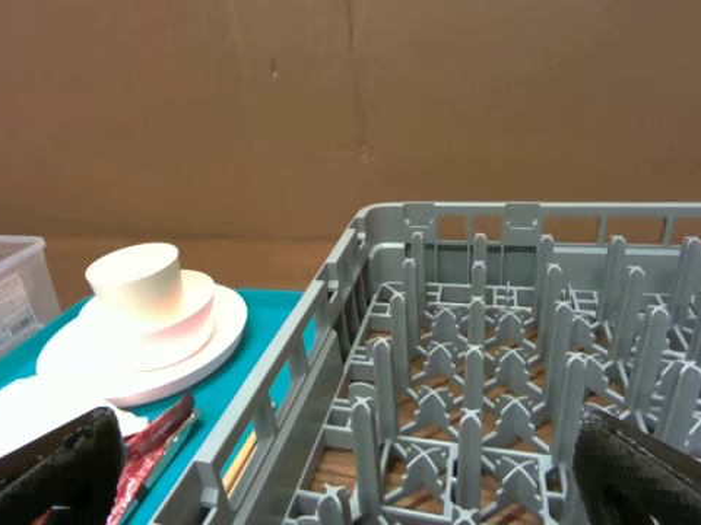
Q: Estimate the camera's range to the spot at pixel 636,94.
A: 49.6 cm
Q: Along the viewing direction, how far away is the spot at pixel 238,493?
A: 21.5 cm
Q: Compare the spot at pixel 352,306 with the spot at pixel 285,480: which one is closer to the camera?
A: the spot at pixel 285,480
